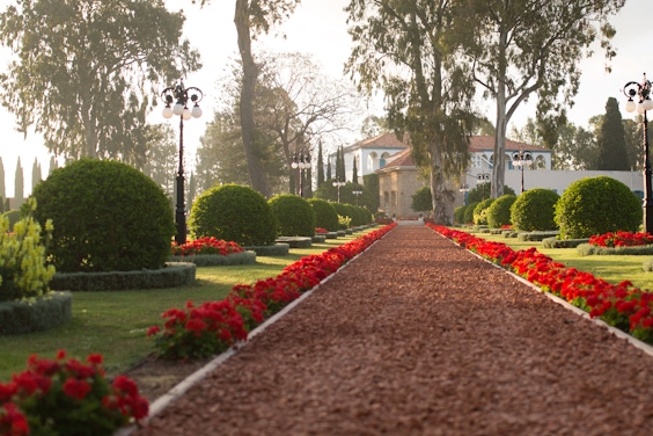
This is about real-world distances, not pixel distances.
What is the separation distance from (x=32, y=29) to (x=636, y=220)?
3344cm

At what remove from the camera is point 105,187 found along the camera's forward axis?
40.9 ft

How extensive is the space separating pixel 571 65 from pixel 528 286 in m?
24.1

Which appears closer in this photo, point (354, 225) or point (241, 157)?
point (354, 225)

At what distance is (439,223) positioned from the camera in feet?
137

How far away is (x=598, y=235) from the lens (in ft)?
69.2

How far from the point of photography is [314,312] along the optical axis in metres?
9.22

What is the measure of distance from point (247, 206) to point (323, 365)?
14755mm

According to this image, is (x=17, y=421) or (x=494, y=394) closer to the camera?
(x=17, y=421)

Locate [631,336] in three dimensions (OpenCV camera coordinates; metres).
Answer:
(2.62, 1.03, 6.87)

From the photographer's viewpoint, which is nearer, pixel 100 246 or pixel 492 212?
pixel 100 246

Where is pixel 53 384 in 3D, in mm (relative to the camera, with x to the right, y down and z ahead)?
(-1363, 833, 4325)

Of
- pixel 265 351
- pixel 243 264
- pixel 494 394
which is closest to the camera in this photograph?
pixel 494 394

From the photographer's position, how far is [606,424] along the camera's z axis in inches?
170

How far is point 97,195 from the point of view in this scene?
1239 centimetres

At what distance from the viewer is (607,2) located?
32886 mm

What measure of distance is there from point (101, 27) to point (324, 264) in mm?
34442

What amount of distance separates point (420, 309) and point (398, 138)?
27.2 meters

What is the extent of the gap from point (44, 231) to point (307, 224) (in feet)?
54.0

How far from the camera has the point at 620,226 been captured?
22.0 m

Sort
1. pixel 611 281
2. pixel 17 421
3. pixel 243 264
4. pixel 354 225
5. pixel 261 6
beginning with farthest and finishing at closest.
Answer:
pixel 354 225 > pixel 261 6 > pixel 243 264 > pixel 611 281 > pixel 17 421

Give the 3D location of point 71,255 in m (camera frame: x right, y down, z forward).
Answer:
(-3.73, 0.54, 12.53)

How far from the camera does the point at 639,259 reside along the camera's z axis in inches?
657
